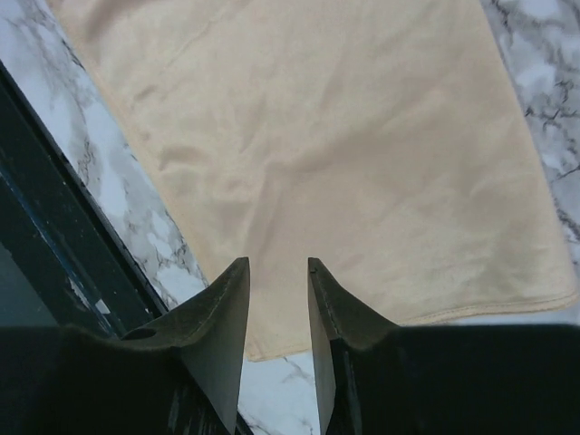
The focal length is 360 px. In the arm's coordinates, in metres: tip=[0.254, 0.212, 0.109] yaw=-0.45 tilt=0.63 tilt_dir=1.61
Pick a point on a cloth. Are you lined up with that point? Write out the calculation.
Cloth: at (351, 133)
Going straight down, the gripper lands at: (331, 201)
Offset right in the picture ≈ 0.011 m
Offset up in the picture ≈ 0.045 m
Picture right, in the arm's axes = (cos(yaw), sin(yaw)) = (cos(-0.45), sin(-0.45)) = (0.900, -0.435)
Picture up, in the arm's axes = (-sin(yaw), cos(yaw)) = (0.435, 0.900)
Move = offset right · picture right + offset up · picture up = 0.011 · (0.900, -0.435) + 0.045 · (0.435, 0.900) = (0.029, 0.036) m
Goal = tip + move = (0.254, 0.212) + (0.029, 0.036) = (0.283, 0.248) m
Length of the move = √(0.029² + 0.036²) = 0.046 m
Lined up (within 0.02 m)? 0.046 ≥ 0.02, so no
